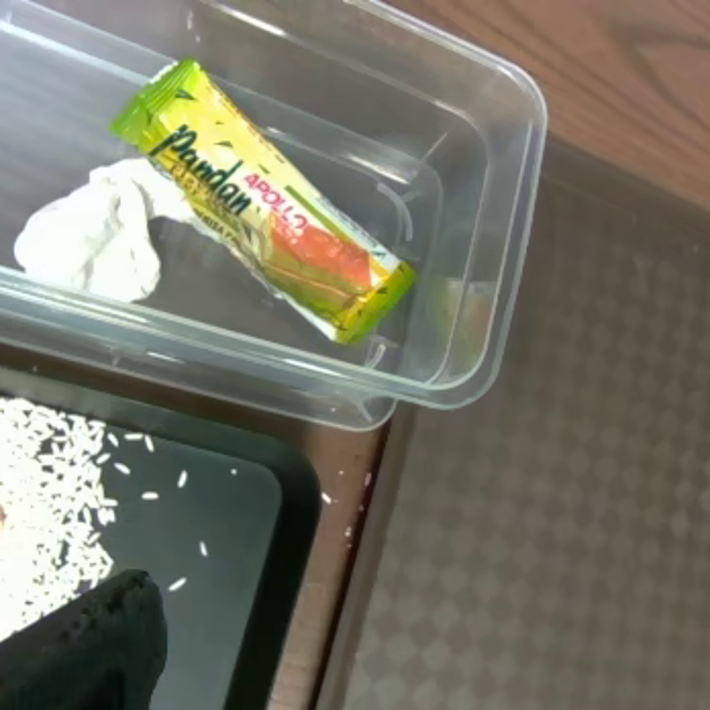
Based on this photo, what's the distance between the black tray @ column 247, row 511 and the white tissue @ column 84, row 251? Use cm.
Close to 12.4 cm.
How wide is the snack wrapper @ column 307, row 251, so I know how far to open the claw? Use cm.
Looks like 4.3 cm.
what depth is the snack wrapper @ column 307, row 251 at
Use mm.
297 mm, roughly.
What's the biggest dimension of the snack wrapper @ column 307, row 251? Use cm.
I'd put the snack wrapper @ column 307, row 251 at 13.3 cm.
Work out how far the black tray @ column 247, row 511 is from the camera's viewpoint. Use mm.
Its depth is about 288 mm.
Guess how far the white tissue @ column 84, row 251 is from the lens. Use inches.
9.7 in.
